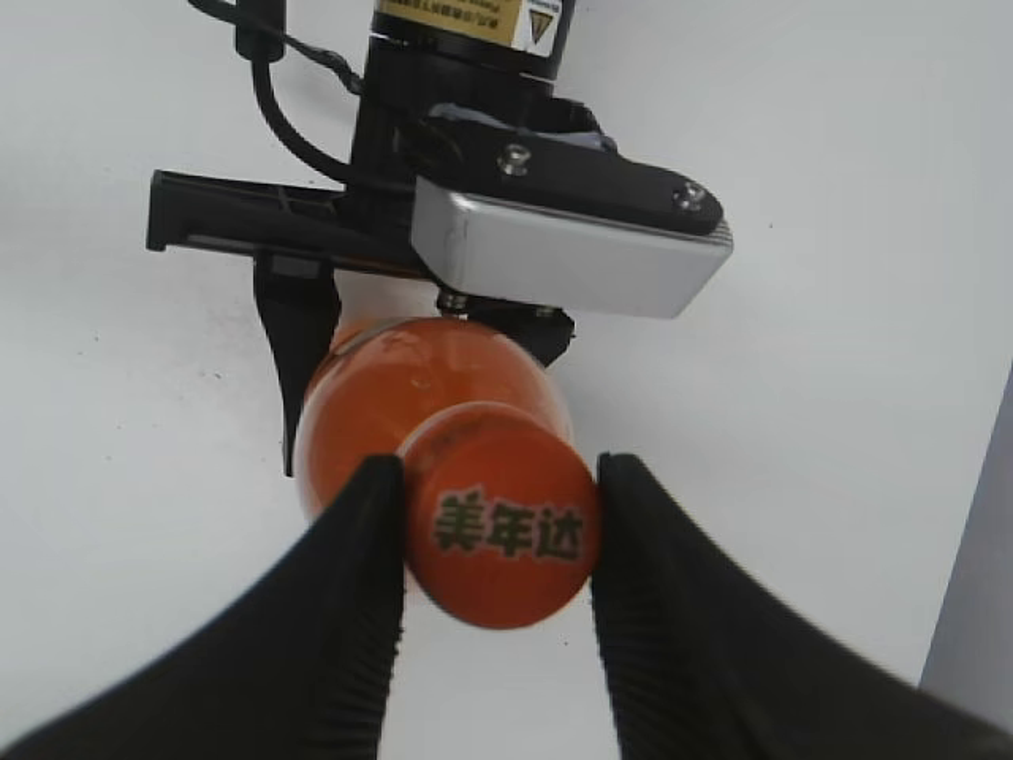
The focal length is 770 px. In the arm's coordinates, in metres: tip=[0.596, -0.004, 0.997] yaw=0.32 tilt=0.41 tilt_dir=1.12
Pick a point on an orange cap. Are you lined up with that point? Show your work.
Orange cap: at (499, 534)
Spot straight below the gripper: (502, 515)
Gap right in the image ≈ -0.006 m
Gap up in the image ≈ 0.004 m
Image right, in the arm's axes = (cos(yaw), sin(yaw)) = (cos(0.32), sin(0.32)) = (0.949, 0.315)
Image up, in the arm's axes = (-sin(yaw), cos(yaw)) = (-0.315, 0.949)
Move = gap right * image right + gap up * image up = -0.006 * (0.949, 0.315) + 0.004 * (-0.315, 0.949) = (-0.007, 0.002) m
Target = tip + move = (0.596, -0.004) + (-0.007, 0.002) = (0.589, -0.002) m
Length of the move = sqrt((-0.007)^2 + 0.002^2) = 0.007 m
Lined up (within 0.02 m)? 0.007 < 0.02, so yes
